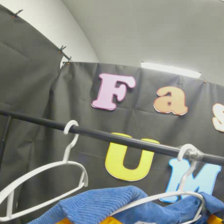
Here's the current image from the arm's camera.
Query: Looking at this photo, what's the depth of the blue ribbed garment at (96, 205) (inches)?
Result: 4.3 in
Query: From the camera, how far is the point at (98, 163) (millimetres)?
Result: 937 mm
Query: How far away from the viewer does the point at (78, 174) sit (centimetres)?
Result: 87.2 cm
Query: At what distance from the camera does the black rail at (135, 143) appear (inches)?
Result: 10.5 in
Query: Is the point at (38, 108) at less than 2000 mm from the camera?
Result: yes
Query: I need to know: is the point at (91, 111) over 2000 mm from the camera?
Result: no
